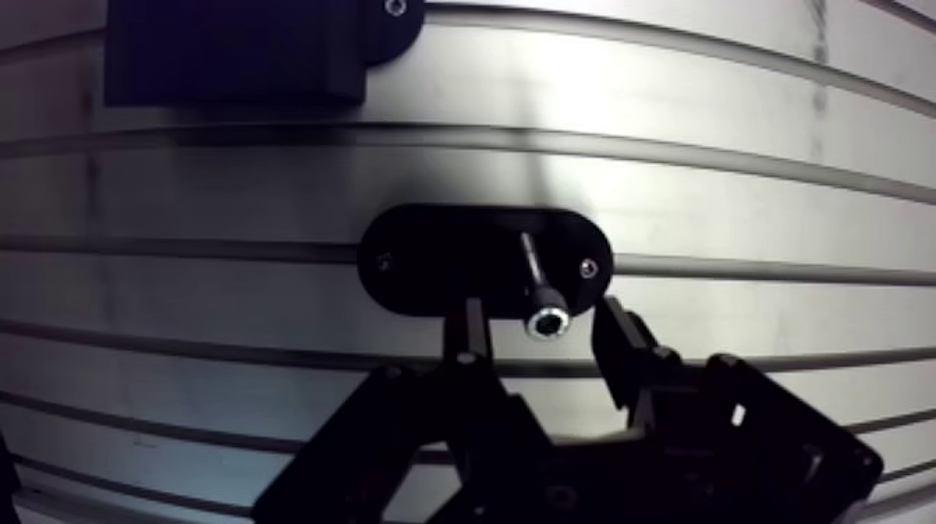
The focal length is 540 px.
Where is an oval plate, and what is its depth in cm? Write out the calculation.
Location: (425, 258)
Endpoints: (358, 258), (611, 265)
Size in the image = √((611 - 358)² + (265 - 258)²) = 253 px
Actual size ≈ 10.3 cm
Distance = focal length · actual size / size in the image = 540 · 10.3 / 253 = 22.0 cm
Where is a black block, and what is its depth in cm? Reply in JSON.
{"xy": [236, 57], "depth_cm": 13.3}
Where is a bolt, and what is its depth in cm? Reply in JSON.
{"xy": [538, 290], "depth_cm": 17.8}
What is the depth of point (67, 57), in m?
0.193
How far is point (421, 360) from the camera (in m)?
0.236
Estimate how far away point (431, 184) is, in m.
0.214
